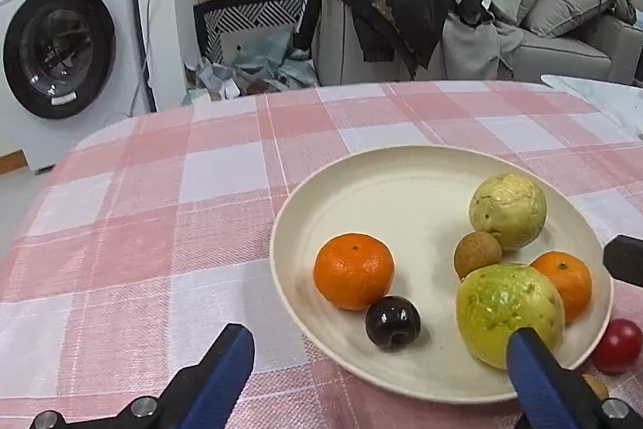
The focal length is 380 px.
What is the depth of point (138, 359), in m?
0.159
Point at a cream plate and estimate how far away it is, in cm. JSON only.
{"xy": [390, 186], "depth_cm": 26.9}
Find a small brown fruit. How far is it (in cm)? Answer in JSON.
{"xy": [477, 255], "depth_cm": 19.4}
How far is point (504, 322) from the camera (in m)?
0.145
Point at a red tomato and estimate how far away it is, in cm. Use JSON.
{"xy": [619, 344], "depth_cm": 15.5}
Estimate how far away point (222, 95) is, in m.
1.130
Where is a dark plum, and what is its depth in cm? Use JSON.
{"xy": [392, 323], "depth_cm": 16.4}
